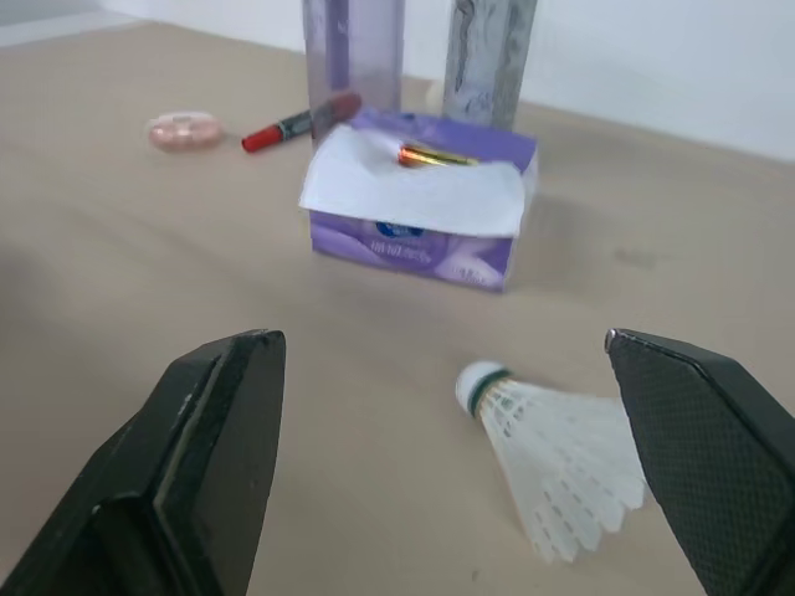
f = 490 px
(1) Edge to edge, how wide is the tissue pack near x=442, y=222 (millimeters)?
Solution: 117
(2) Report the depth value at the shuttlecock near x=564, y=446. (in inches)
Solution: 7
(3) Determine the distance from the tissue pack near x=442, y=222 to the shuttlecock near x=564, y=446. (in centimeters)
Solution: 13
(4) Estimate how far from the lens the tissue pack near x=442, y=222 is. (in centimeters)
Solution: 26
